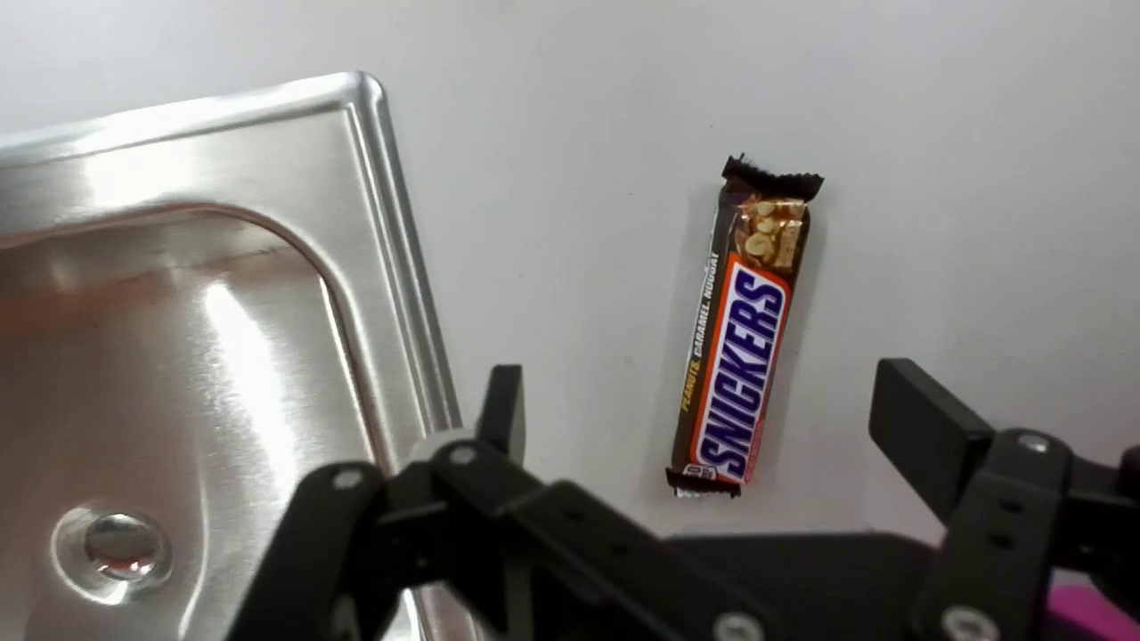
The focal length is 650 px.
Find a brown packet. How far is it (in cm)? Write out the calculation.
Position in the image: (761, 225)
Endpoints: (696, 494), (773, 174)
Apparent span = sqrt((773 - 696)**2 + (494 - 174)**2) = 329 px
Actual span ~ 11.9 cm
Distance = focal length * actual span / apparent span = 650 * 11.9 / 329 = 23.5 cm
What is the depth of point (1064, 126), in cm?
23.7
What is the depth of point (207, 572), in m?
0.27
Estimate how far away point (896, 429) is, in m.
0.15
